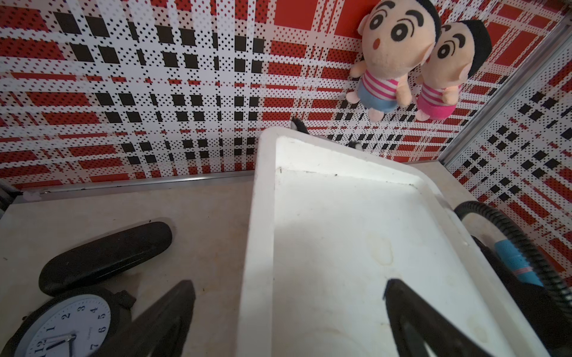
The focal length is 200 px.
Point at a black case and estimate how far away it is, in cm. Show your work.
Pixel: (105, 256)
Edge pixels: (97, 239), (111, 276)
Size in the image = √((111 - 97)² + (276 - 239)²) = 40 px
Real size ≈ 5.8 cm
Distance from the camera = focal length · real size / size in the image = 200 · 5.8 / 40 = 29.0 cm
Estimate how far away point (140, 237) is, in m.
0.32
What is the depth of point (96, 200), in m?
0.38
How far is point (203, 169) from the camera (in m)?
0.49
